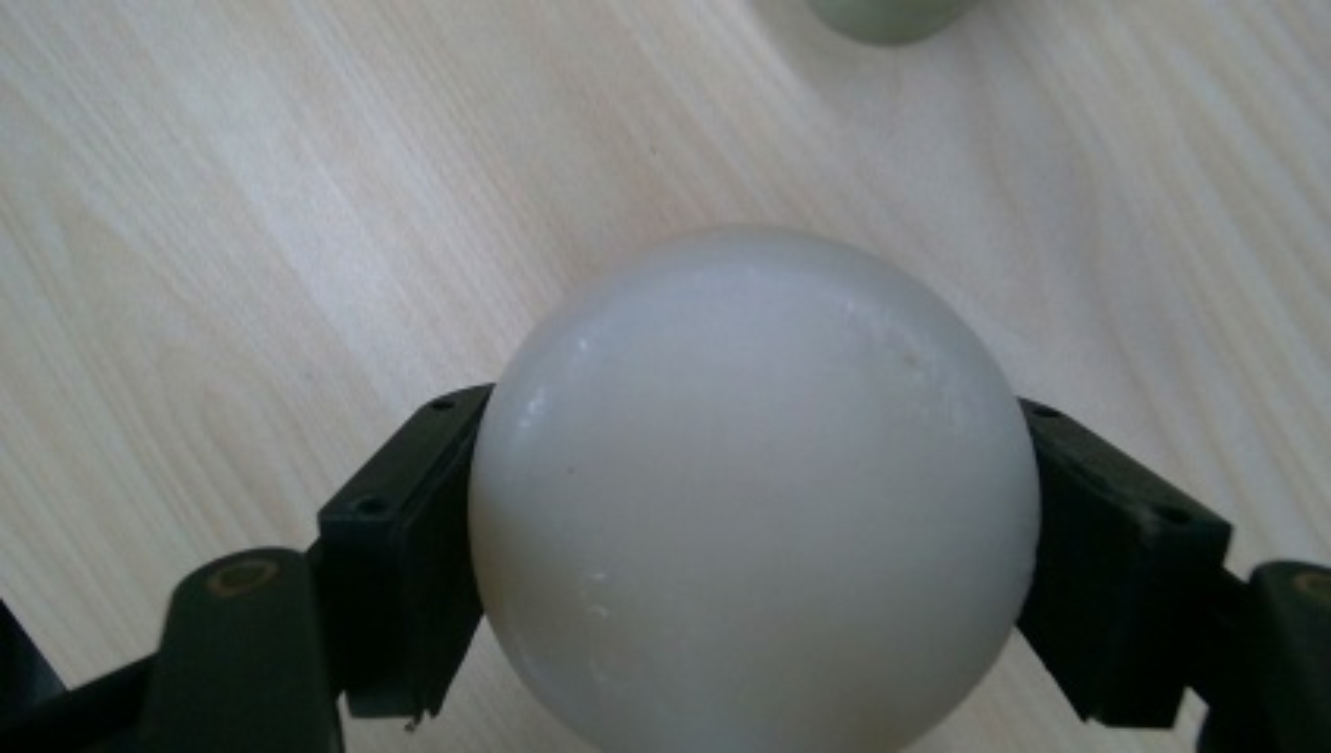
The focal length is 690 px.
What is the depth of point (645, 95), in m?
0.149
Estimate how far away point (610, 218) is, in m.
0.151
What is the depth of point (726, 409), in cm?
7.1
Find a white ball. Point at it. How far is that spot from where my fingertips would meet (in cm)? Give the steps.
Where the fingertips would meet: pixel (718, 415), depth ≈ 11.2 cm
White ball: pixel (754, 487), depth ≈ 7.1 cm
Ahead = object depth - fingertip depth = 7.1 - 11.2 = -4.1 cm
Right of the fingertips ≈ 0.1 cm
Down from the fingertips ≈ 0.5 cm
Straight-line distance = √(ahead² + right² + down²) = √((-4.1)² + 0.1² + 0.5²) = 4.1 cm
